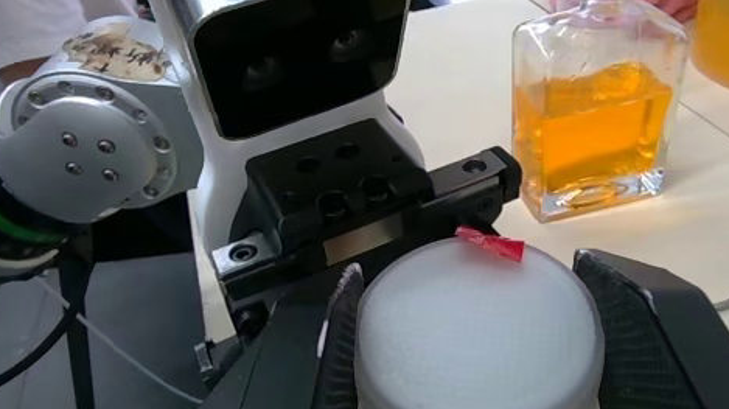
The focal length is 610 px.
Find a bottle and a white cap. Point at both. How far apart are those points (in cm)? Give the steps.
Bottle: pixel (600, 64), depth ≈ 36.7 cm
White cap: pixel (479, 344), depth ≈ 8.5 cm
Gap across the image ≈ 15.7 cm
Depth gap = 36.7 − 8.5 = 28.2 cm
Distance = √(gap across the image² + depth gap²) = √(15.7² + 28.2²) = 32.3 cm
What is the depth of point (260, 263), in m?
0.13
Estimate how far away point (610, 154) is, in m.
0.40
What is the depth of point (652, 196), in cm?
41.9
